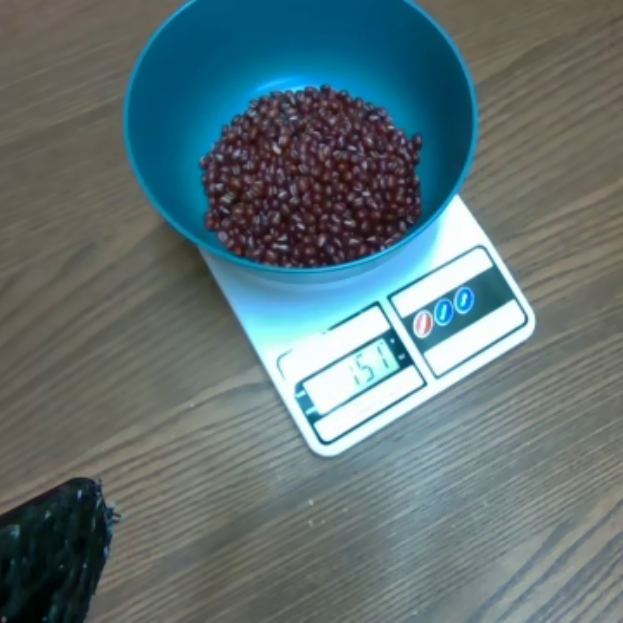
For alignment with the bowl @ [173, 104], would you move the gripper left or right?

left

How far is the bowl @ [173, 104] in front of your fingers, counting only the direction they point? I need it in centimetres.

24.3

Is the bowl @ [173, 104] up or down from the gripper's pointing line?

up

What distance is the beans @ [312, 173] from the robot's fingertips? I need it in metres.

0.243

